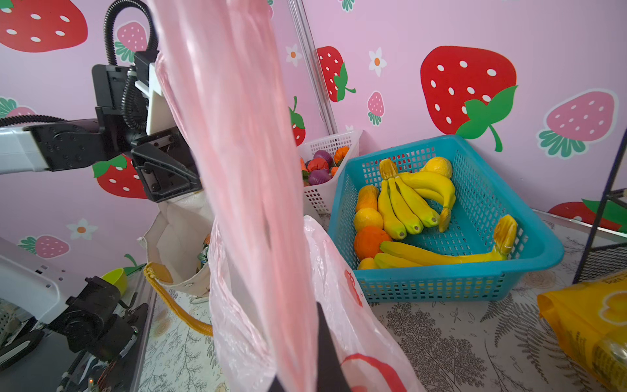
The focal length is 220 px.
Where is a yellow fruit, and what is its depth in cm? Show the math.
Position in the image: (369, 217)
Edge pixels: (353, 221), (382, 217)
Size in the image = sqrt((382 - 353)**2 + (221 - 217)**2) = 29 px
Actual size ~ 5.5 cm
Depth = focal length * actual size / size in the image = 220 * 5.5 / 29 = 41.7 cm
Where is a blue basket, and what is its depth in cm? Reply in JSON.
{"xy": [486, 198], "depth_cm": 34.6}
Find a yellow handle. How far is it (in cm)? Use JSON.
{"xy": [155, 271], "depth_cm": 33.3}
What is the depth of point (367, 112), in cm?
68.8
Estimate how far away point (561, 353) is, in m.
0.238
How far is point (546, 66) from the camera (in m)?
0.320
